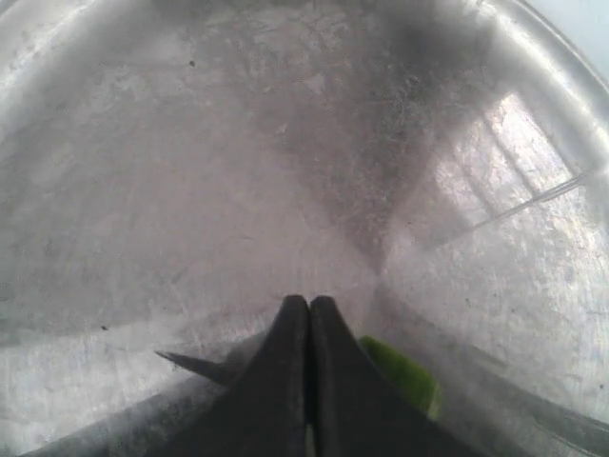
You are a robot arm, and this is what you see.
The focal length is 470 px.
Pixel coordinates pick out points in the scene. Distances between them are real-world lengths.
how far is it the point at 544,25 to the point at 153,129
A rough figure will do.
172 mm
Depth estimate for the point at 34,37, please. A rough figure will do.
131 mm
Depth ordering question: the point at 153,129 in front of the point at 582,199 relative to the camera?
yes
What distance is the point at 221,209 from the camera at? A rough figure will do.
134 mm
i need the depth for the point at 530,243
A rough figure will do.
163 mm
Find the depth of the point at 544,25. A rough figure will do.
204 mm
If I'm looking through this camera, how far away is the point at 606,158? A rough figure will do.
185 mm
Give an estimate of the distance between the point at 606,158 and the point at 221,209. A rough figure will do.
152 mm
